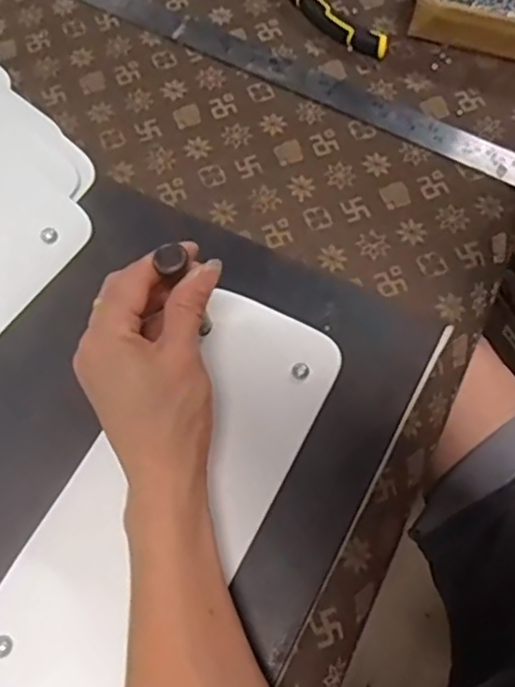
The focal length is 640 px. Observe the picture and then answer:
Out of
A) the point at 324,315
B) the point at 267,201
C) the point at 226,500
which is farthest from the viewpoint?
the point at 267,201

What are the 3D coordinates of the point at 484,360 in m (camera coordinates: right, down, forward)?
(0.196, 0.016, 0.556)

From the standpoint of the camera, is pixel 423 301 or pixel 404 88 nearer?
pixel 423 301

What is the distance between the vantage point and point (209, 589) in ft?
1.08

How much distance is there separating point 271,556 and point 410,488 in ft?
0.34

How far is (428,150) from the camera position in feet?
1.71

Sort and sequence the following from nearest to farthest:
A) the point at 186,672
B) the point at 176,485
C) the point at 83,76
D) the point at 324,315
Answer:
the point at 186,672 → the point at 176,485 → the point at 324,315 → the point at 83,76

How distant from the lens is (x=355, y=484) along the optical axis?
0.41 m

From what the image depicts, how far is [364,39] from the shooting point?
1.826ft

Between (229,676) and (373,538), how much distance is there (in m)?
0.13

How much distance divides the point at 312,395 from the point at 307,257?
0.11 m

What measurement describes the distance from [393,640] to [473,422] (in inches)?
23.79

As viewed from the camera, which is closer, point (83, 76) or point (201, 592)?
point (201, 592)

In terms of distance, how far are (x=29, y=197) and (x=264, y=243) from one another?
0.18m

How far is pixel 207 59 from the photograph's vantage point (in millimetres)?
570

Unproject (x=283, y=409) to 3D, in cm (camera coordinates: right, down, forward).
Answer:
(1.7, 4.5, 42.4)

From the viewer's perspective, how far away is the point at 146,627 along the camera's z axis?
1.026 ft

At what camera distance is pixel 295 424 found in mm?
422

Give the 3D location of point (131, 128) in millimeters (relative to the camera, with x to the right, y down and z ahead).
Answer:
(-104, -176, 542)

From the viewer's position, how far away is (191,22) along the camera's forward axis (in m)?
0.59

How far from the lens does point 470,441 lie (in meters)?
0.56

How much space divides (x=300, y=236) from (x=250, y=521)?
0.22 meters
